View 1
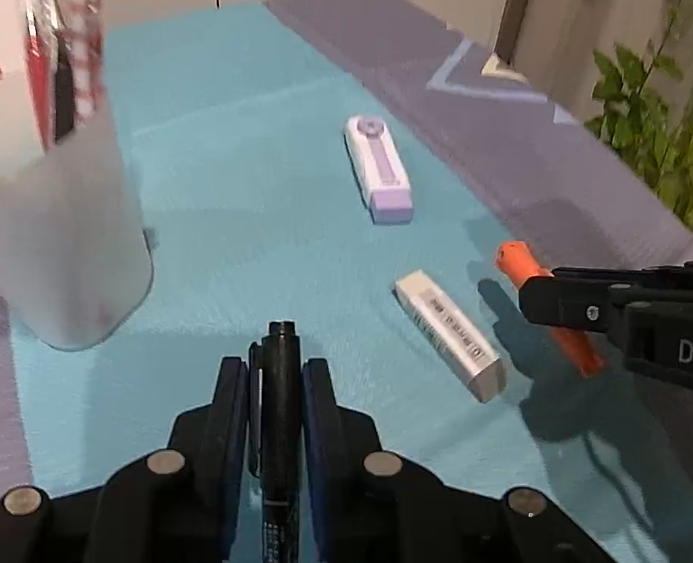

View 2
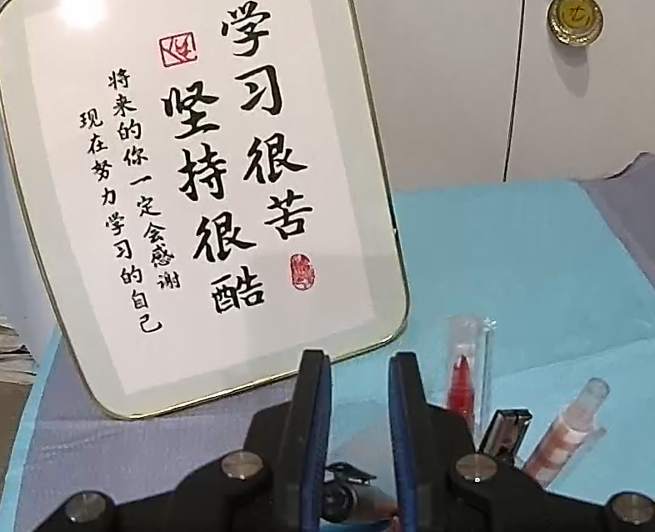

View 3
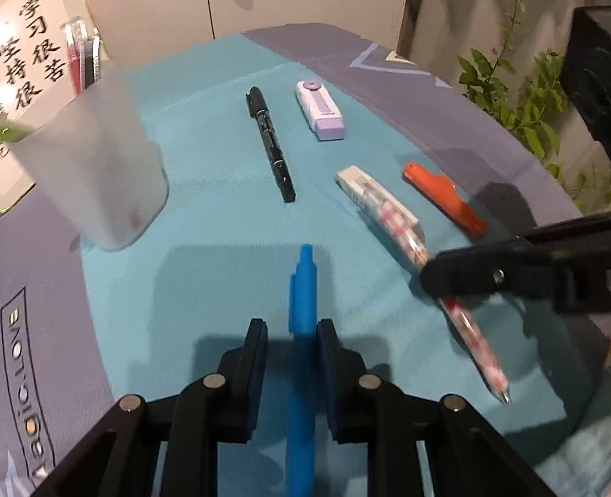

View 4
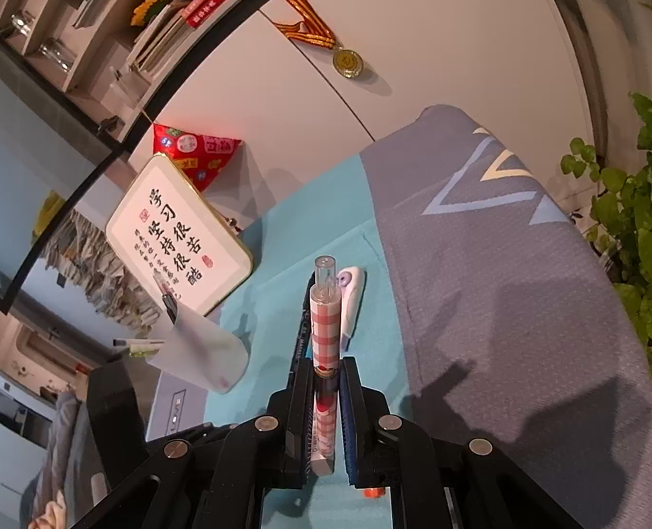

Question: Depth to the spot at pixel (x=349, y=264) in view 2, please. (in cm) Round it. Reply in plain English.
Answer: About 28 centimeters from the camera.

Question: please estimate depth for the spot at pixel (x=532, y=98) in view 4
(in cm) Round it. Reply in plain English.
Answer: Roughly 45 centimeters.

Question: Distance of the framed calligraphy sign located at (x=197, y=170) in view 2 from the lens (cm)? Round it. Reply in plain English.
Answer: I'd estimate 25 centimeters.

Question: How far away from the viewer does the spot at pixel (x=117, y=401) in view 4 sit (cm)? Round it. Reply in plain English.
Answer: Roughly 10 centimeters.

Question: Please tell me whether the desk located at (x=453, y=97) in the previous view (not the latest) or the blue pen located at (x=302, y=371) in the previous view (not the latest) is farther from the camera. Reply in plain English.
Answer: the desk

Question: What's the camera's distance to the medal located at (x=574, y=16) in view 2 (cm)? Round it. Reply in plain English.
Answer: Around 46 centimeters.

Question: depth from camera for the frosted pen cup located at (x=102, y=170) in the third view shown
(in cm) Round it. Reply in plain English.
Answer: It's roughly 11 centimeters from the lens.

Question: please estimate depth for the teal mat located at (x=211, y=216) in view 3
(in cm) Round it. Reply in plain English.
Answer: 16 centimeters or so.

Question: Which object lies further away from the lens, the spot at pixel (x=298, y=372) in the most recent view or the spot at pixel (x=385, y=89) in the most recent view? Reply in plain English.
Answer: The spot at pixel (x=385, y=89) in the most recent view is further away.

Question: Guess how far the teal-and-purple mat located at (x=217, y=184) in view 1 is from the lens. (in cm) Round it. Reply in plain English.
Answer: Around 24 centimeters.

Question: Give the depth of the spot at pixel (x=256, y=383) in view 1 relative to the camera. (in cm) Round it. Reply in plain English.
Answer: Its depth is about 12 centimeters.

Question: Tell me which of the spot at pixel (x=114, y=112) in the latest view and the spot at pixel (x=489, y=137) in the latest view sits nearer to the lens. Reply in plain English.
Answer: The spot at pixel (x=489, y=137) in the latest view is closer.

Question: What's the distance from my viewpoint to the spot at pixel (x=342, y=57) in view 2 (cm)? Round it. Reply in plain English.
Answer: Around 25 centimeters.

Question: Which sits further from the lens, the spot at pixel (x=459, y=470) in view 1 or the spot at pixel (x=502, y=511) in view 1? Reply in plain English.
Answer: The spot at pixel (x=459, y=470) in view 1, by depth.

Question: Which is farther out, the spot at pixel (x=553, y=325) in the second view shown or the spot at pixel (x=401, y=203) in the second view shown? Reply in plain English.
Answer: The spot at pixel (x=401, y=203) in the second view shown lies farther out.

